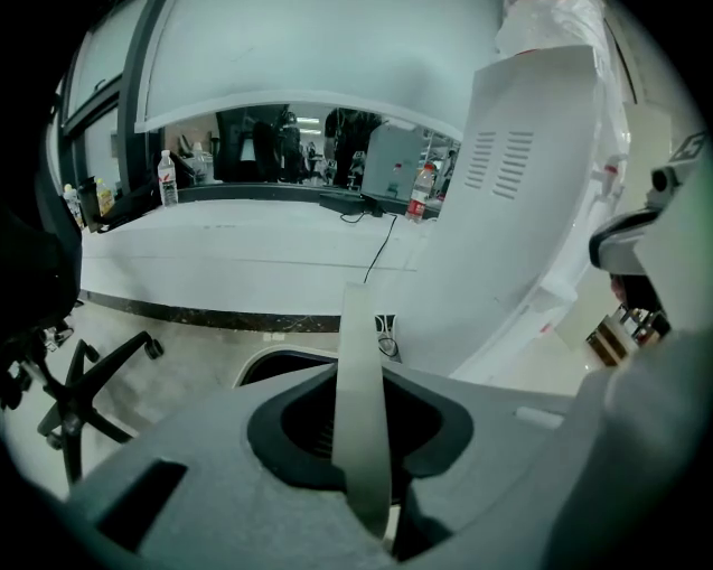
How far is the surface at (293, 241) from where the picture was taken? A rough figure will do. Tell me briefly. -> The surface at (293, 241) has a depth from the camera of 15 in.
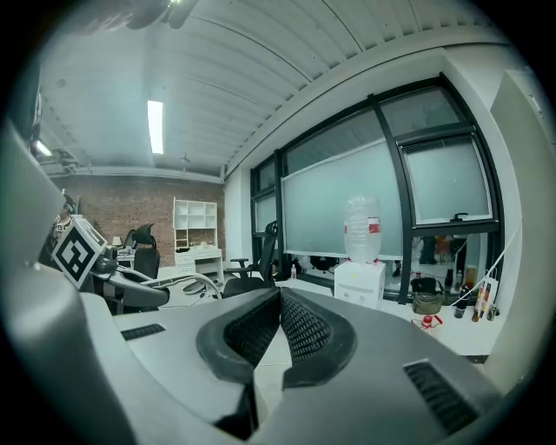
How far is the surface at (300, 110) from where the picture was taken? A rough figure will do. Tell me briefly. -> The surface at (300, 110) has a depth from the camera of 56 in.
